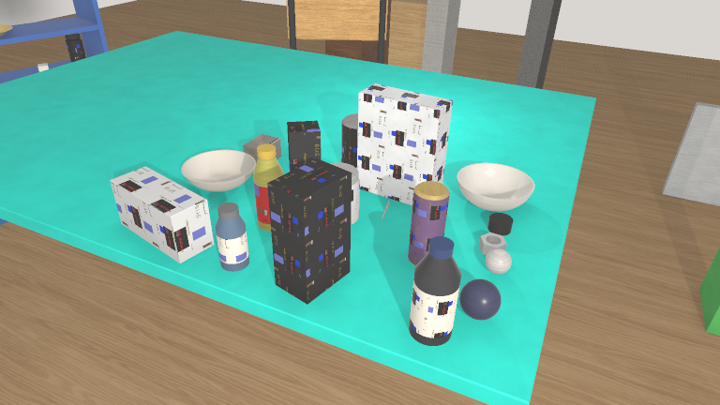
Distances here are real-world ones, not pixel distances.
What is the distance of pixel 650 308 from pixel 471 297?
130.2 centimetres

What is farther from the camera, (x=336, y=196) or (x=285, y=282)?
(x=285, y=282)

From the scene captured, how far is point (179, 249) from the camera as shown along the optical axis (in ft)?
2.627

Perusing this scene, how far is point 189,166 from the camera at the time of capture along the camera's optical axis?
3.365 ft

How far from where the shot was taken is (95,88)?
147.6cm

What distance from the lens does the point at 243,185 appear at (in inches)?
40.47

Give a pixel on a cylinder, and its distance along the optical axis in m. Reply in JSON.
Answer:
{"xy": [500, 223], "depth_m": 0.894}

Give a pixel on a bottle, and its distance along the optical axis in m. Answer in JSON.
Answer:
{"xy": [232, 238], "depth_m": 0.767}

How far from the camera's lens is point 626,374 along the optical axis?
57.58 inches

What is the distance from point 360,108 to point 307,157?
204mm

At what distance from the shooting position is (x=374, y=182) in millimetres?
998

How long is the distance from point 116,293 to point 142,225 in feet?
3.251

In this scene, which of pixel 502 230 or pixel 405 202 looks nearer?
pixel 502 230

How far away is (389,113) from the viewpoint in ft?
2.990

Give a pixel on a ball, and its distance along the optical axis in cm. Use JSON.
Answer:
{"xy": [480, 299], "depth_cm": 69.1}

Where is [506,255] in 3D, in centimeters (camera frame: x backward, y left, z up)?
(-79.2, -22.5, -8.1)

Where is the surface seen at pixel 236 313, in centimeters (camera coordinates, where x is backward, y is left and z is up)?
(-162.9, 39.1, -35.2)

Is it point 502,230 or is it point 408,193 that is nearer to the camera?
point 502,230

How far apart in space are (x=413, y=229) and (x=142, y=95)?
1.008 meters

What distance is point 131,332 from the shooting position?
61.03 inches
